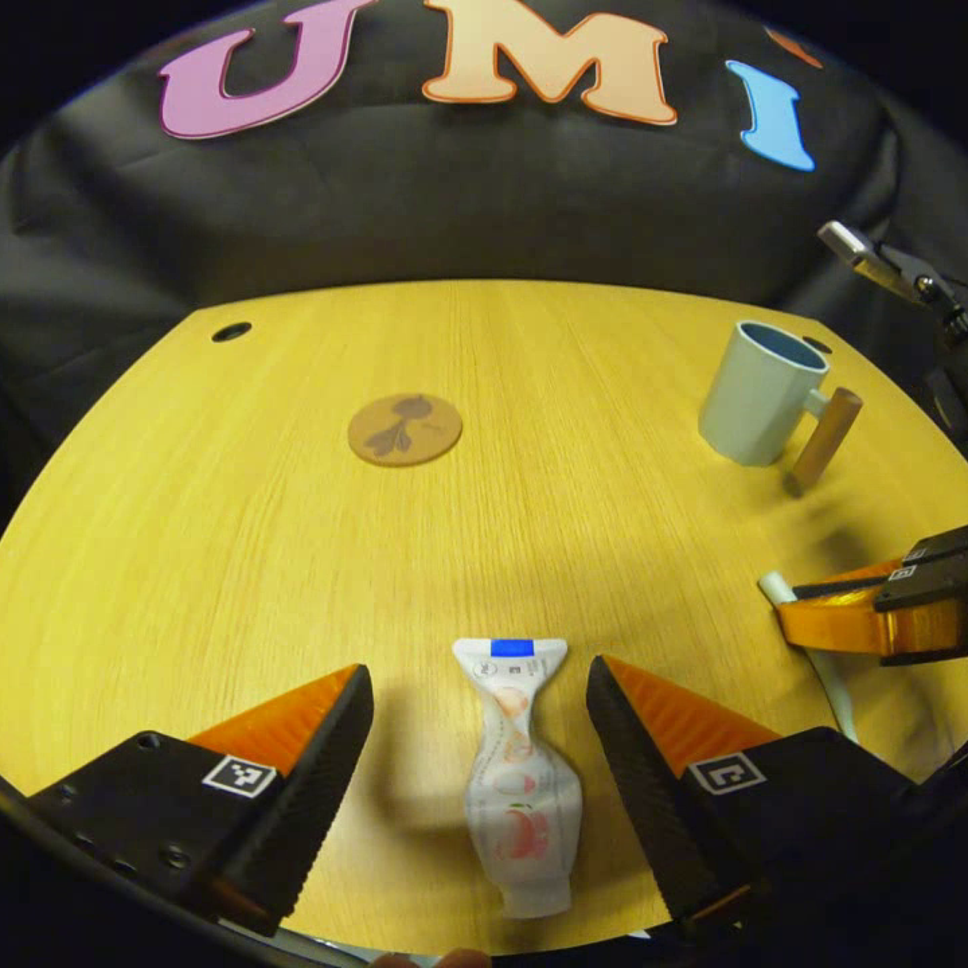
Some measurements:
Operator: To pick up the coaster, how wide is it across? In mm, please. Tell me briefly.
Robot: roughly 77mm
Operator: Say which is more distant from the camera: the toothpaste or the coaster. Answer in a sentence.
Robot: The more distant is the coaster.
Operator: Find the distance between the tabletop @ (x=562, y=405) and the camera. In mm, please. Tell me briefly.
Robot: Roughly 309mm.
